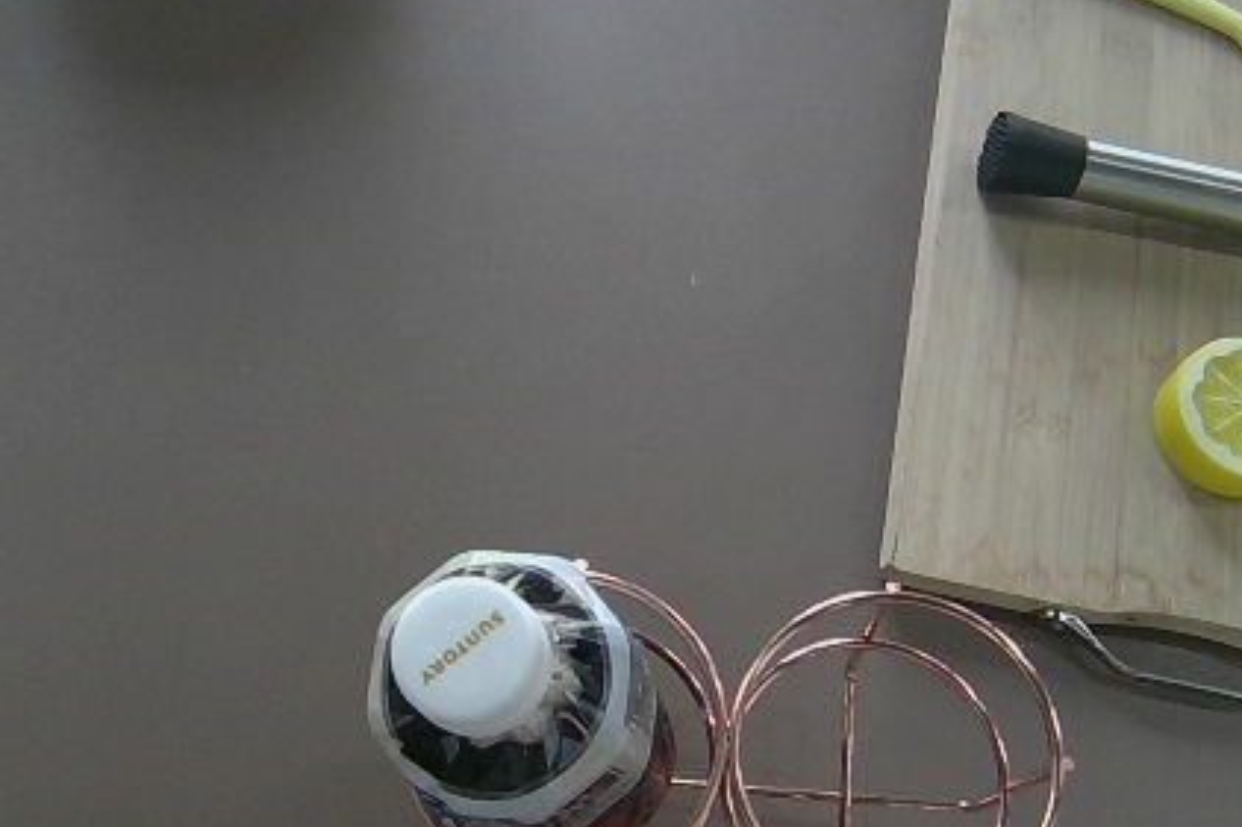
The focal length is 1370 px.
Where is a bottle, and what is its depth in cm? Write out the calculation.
Pixel: (513, 704)
Edges: (418, 793), (626, 629)
Apparent size = √((626 − 418)² + (793 − 629)²) = 265 px
Physical size ≈ 6.4 cm
Distance from the camera = focal length × physical size / apparent size = 1370 × 6.4 / 265 = 33.1 cm
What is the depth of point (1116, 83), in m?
0.593
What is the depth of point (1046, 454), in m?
0.521
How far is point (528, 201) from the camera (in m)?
0.555
